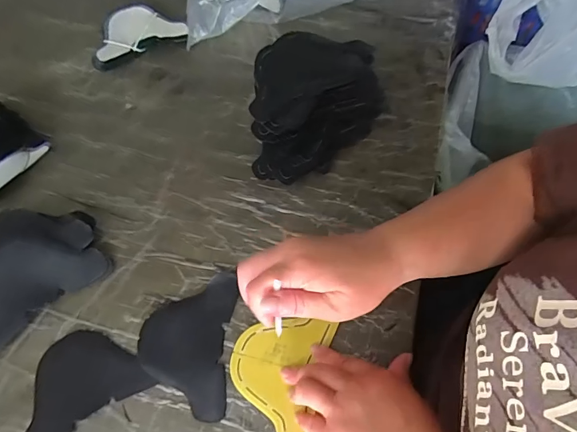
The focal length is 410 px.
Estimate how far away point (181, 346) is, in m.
0.40
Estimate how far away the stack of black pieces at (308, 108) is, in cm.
48.2
